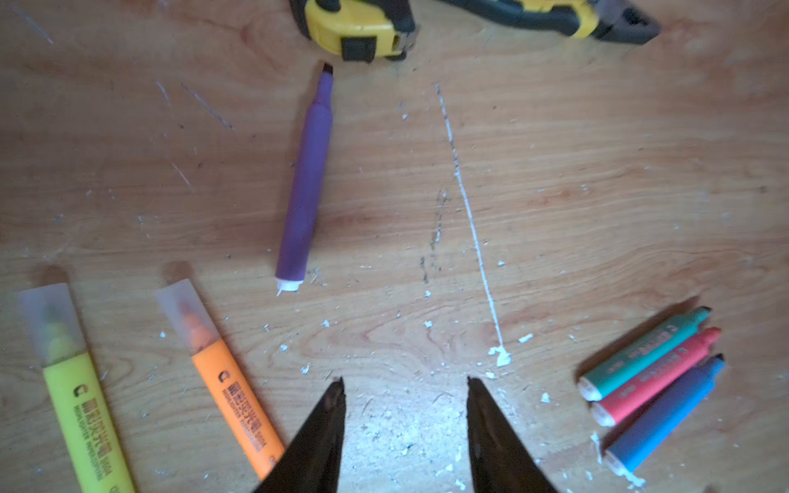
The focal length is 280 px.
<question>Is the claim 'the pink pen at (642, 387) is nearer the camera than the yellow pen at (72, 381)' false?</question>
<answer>yes</answer>
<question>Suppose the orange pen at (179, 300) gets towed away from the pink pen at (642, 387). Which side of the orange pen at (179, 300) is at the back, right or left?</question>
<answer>right</answer>
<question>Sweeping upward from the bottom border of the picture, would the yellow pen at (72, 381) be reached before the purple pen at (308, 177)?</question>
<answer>yes</answer>
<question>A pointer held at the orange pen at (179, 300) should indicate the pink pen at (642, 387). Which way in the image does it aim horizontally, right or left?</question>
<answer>right</answer>
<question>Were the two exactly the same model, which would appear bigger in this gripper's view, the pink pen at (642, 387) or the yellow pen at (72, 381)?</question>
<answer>the yellow pen</answer>
